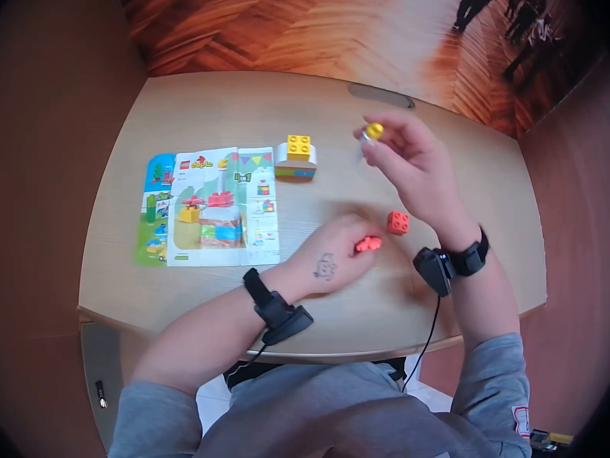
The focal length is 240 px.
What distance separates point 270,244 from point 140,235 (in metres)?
0.219

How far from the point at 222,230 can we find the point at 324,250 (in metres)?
0.161

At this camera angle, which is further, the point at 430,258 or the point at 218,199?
the point at 218,199

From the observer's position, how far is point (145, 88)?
388mm

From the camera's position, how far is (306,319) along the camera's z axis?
0.293 m

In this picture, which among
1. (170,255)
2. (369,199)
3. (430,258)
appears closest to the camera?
(430,258)

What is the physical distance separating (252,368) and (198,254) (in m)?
0.252

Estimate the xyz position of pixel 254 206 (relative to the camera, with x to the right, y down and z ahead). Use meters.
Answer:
(-0.078, -0.035, 0.357)

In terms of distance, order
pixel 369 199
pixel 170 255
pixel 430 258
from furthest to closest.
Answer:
1. pixel 369 199
2. pixel 170 255
3. pixel 430 258

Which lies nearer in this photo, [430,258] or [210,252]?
[430,258]

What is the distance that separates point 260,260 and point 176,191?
0.183 meters

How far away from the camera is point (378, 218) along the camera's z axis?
378 mm

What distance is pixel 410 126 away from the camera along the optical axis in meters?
0.186

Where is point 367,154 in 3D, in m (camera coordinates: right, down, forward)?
(0.063, -0.073, 0.218)

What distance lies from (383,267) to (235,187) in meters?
0.266

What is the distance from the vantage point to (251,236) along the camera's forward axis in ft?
1.125

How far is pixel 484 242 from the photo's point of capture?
21.2cm

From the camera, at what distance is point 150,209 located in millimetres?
333

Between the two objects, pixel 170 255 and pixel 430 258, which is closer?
pixel 430 258

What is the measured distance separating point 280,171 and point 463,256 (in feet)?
0.933

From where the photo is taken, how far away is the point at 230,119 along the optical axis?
39.8cm

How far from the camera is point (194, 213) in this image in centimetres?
33.9

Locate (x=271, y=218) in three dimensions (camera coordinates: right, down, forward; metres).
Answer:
(-0.052, -0.016, 0.357)
